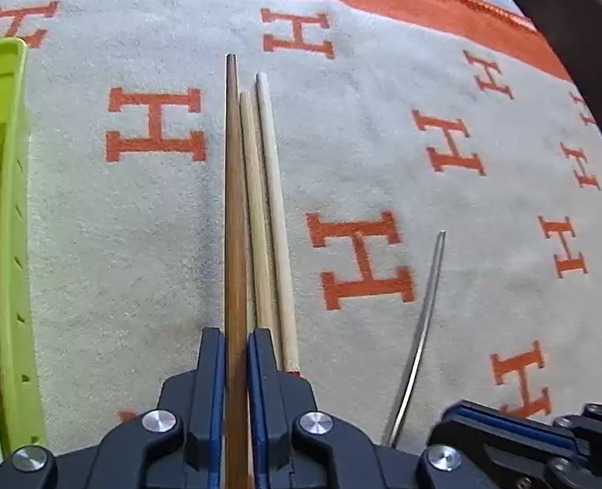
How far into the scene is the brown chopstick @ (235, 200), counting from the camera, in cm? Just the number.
15.5
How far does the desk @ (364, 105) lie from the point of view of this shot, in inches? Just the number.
9.0
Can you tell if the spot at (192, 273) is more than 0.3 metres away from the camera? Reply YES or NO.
NO
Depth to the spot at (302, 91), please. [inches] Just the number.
8.5
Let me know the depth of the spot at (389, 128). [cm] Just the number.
22.8
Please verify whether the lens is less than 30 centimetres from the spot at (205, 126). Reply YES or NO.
YES
